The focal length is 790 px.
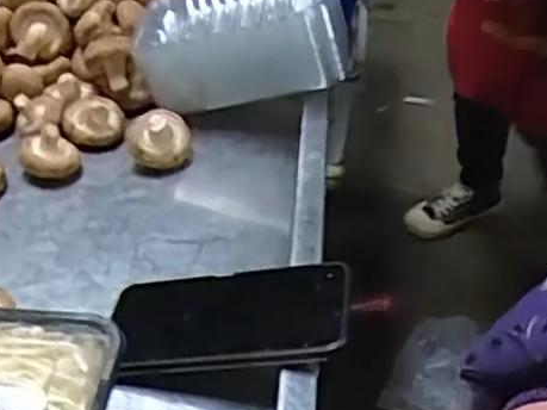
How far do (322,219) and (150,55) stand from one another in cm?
25.3

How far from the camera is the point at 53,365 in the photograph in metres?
0.429

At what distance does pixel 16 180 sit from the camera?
2.157 ft

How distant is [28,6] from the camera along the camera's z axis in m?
0.744

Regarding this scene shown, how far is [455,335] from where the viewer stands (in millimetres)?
1470

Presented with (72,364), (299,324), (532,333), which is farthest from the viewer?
(299,324)

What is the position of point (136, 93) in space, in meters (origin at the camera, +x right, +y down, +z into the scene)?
(-0.127, -0.104, 0.737)

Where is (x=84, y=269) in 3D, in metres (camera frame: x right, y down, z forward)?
(-0.139, 0.048, 0.582)

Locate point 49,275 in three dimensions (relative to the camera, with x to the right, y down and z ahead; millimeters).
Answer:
(-163, 52, 576)

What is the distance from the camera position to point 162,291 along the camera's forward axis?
540mm

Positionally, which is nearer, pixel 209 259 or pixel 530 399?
pixel 530 399

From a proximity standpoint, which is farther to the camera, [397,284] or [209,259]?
[397,284]

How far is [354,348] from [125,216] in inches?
35.89

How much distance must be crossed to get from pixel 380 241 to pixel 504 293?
0.273m

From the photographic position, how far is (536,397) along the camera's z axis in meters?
0.249

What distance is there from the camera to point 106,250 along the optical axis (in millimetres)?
599

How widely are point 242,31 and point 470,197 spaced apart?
111.9cm

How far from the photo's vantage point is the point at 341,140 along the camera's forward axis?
1837mm

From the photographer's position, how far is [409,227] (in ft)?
5.551

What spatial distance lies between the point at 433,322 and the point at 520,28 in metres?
0.558

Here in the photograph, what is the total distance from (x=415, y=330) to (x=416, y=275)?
0.165 metres

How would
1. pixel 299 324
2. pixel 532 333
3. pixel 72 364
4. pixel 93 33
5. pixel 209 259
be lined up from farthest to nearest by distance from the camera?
pixel 93 33 → pixel 209 259 → pixel 299 324 → pixel 72 364 → pixel 532 333

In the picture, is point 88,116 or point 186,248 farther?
point 88,116
